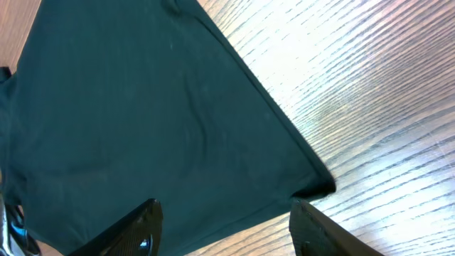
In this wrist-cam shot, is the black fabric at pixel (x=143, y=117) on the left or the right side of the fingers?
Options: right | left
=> left
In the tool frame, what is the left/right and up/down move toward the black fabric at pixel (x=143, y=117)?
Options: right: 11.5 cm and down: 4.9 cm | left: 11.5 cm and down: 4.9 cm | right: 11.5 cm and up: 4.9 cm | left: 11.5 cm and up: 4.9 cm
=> left: 11.5 cm and down: 4.9 cm
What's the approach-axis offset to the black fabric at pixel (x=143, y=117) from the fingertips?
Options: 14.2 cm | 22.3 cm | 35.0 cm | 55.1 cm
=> 22.3 cm
